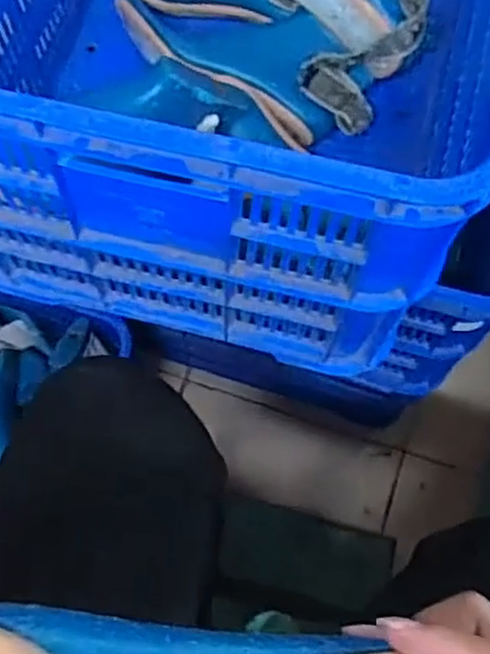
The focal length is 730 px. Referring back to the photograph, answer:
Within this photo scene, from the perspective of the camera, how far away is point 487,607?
0.308 meters

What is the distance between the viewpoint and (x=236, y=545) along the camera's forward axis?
1330 millimetres

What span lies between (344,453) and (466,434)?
8.29 inches

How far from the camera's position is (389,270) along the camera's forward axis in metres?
0.507

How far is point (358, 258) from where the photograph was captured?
0.476m

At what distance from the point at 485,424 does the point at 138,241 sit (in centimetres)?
91.0

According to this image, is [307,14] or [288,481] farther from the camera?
[288,481]

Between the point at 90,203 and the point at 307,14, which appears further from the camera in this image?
the point at 307,14

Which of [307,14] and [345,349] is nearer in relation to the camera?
[345,349]

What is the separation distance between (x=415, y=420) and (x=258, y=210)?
88.4 cm

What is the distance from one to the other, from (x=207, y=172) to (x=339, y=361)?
29.2 centimetres

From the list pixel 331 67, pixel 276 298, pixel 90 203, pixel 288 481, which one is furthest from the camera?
pixel 288 481

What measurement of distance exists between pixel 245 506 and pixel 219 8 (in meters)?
0.852

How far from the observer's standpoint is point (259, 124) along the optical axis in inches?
27.67

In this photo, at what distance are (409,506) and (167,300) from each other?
31.17 inches

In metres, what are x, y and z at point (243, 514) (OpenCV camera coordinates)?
(-0.004, 0.340, 1.318)

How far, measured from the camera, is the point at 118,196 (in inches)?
18.89

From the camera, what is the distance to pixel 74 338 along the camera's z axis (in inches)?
39.74

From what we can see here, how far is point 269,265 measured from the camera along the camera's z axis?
0.532m

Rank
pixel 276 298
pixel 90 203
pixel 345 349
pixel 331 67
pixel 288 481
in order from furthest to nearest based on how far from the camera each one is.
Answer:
pixel 288 481 > pixel 331 67 > pixel 345 349 > pixel 276 298 > pixel 90 203

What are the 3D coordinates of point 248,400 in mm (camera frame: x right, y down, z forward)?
(6, 130, 1282)

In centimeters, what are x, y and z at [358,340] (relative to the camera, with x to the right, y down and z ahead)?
(9.7, 1.2, 63.4)

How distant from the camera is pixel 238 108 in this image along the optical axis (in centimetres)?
67.1
